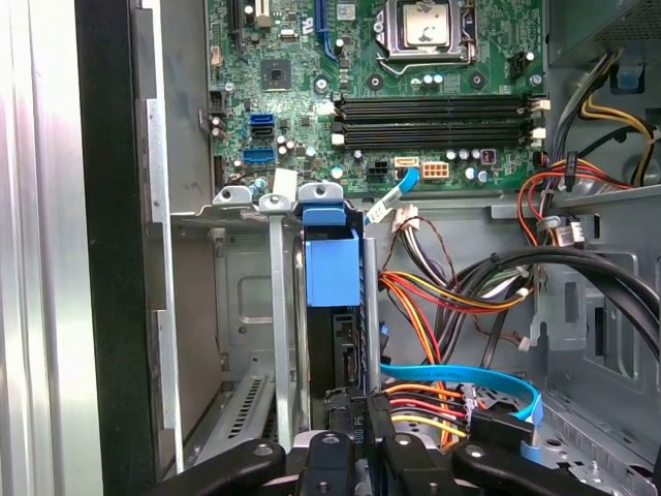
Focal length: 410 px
camera-to-disk at (334, 268) distance	6.4 inches
pixel (539, 39)/pixel (615, 436) farther from lens	Pixel (539, 39)
less depth (pixel (133, 169) vs the drive cage at (248, 311))	Pixel (133, 169)
closest between pixel (108, 296) and pixel (598, 48)	Pixel (108, 296)
pixel (323, 32) z distance from camera	11.7 inches
pixel (374, 63) camera depth	11.8 inches
